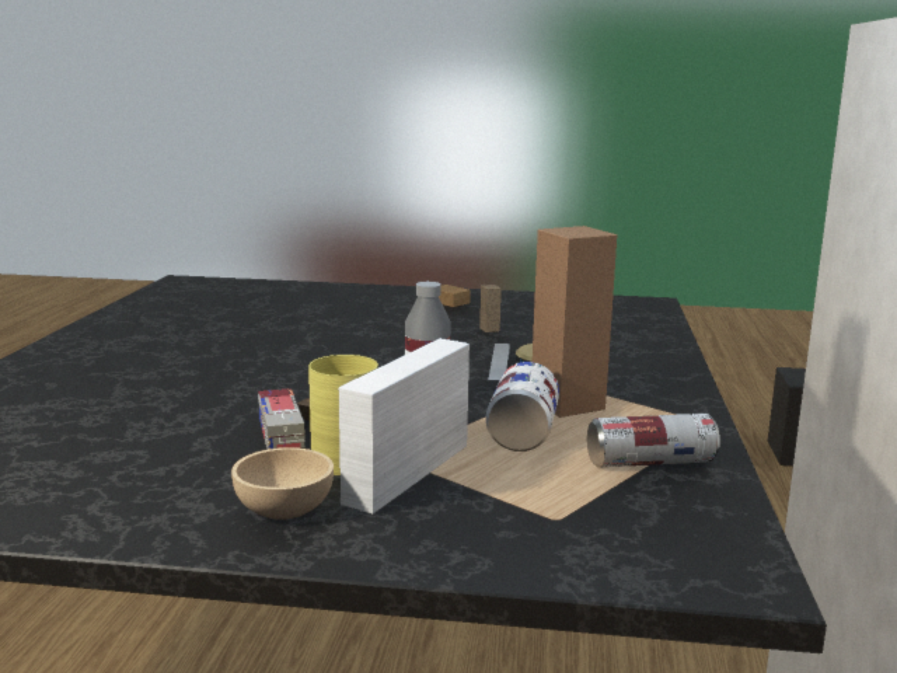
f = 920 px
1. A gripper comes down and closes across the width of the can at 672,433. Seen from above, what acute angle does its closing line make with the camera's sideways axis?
81°
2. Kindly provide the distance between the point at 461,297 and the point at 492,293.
18.8 centimeters
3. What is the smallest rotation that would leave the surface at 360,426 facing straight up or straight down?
90°
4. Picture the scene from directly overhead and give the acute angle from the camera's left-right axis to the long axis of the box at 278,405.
74°
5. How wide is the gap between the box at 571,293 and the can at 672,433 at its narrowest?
11.6 centimeters
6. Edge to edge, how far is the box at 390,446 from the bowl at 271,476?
0.6 centimeters
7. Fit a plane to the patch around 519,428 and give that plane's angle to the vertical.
0°
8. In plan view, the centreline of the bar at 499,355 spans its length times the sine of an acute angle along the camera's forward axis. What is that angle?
84°
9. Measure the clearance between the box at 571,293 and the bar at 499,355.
5.7 centimeters
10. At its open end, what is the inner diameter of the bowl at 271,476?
8.8 centimeters
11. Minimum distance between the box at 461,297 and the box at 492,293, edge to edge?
14.4 centimeters
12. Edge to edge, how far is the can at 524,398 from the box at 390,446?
2.0 centimeters
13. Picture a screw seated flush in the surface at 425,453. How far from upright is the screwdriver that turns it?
90°
